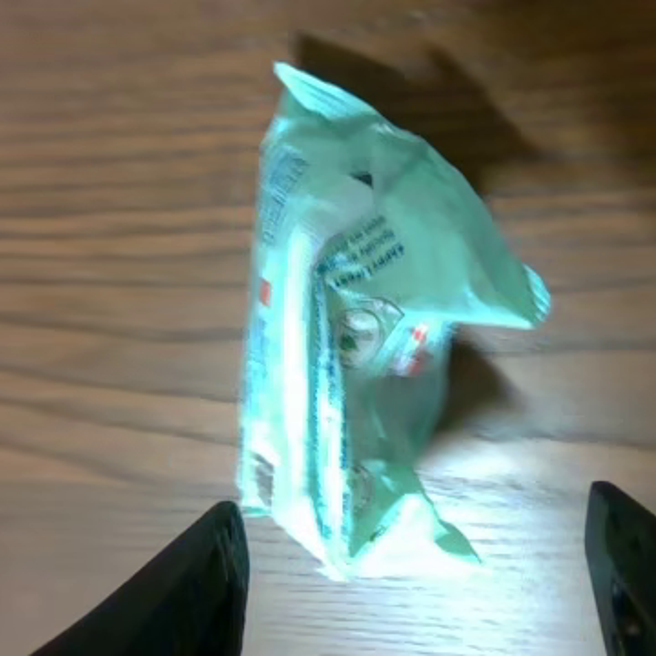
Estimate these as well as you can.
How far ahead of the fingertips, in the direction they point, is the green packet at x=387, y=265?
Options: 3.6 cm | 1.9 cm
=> 3.6 cm
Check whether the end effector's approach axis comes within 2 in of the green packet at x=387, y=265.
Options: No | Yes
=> Yes
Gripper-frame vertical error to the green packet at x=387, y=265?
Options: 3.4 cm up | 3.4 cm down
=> 3.4 cm up
